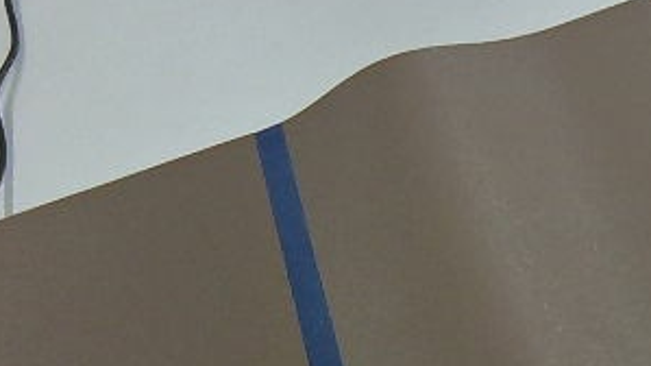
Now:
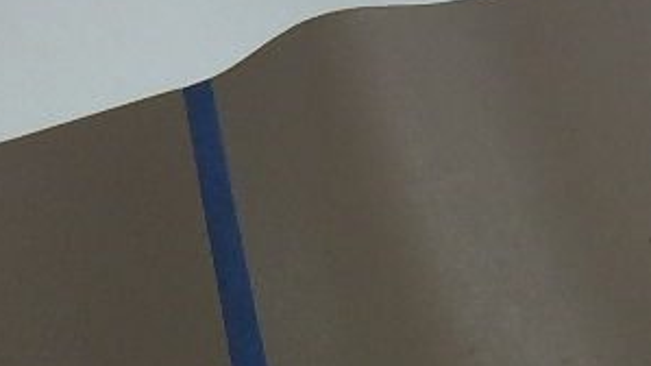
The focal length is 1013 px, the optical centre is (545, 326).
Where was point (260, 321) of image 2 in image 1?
[345, 365]
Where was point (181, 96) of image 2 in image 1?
[253, 142]
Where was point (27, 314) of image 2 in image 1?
[114, 365]
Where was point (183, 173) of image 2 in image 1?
[260, 218]
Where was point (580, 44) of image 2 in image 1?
[647, 77]
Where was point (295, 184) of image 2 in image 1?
[371, 226]
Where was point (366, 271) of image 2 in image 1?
[448, 312]
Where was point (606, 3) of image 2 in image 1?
out of view
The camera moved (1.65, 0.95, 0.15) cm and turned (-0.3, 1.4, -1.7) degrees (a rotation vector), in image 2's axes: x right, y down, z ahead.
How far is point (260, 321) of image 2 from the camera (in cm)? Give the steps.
Match in image 1: (345, 365)
Lens distortion: small
Corrected for the turn = (345, 365) rotated by (0.3, -1.4, 1.7) degrees = (318, 354)
Shift in x = 318 - 260 = 58 px
Pixels from centre = 318 - 545 = -227 px
Depth = (focal length · move right - pixels from centre · move ahead) / shift = (1013 · 1.65 - (-227) · 0.15) / 58 = (1671.45 - (-34.05)) / 58 = 1705.5 / 58 = 29.4 cm
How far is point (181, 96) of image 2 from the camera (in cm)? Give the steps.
Match in image 1: (253, 142)
Lens distortion: small
Corrected for the turn = (253, 142) rotated by (0.3, -1.4, 1.7) degrees = (231, 126)
Shift in x = 231 - 181 = 50 px
Pixels from centre = 231 - 545 = -314 px
Depth = (focal length · move right - pixels from centre · move ahead) / shift = (1013 · 1.65 - (-314) · 0.15) / 50 = (1671.45 - (-47.1)) / 50 = 1718.55 / 50 = 34.4 cm
